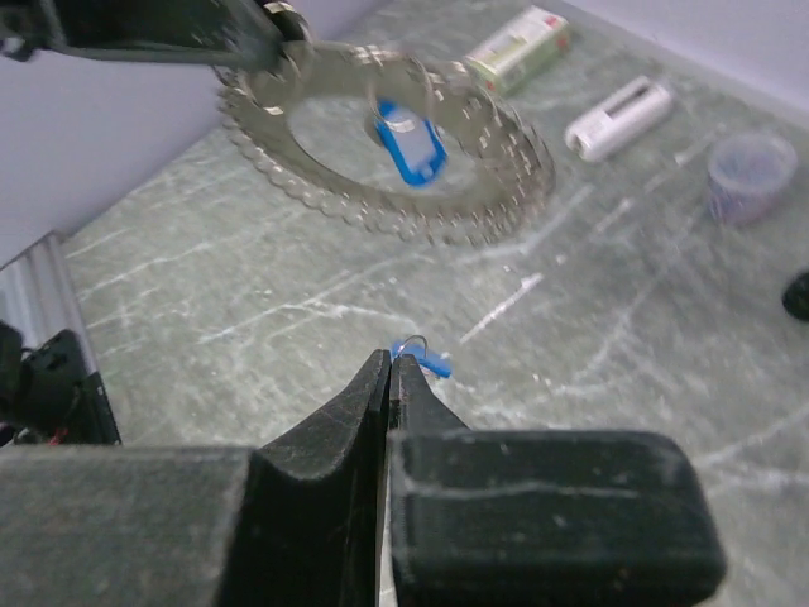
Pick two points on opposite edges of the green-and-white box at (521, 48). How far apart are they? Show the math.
Real span ~ 6.4 cm
Endpoints: (504, 27), (538, 70)
Span in pixels = sqrt((538 - 504)**2 + (70 - 27)**2) = 55 px
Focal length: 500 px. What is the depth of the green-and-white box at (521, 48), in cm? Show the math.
Depth = focal length * real span / span in pixels = 500 * 6.4 / 55 = 58.2 cm
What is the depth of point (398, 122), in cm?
18.1
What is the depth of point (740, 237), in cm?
42.6
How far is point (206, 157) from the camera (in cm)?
69.1
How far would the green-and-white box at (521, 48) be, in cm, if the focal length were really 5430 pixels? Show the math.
Depth = focal length * real span / span in pixels = 5430 * 6.4 / 55 = 631.9 cm
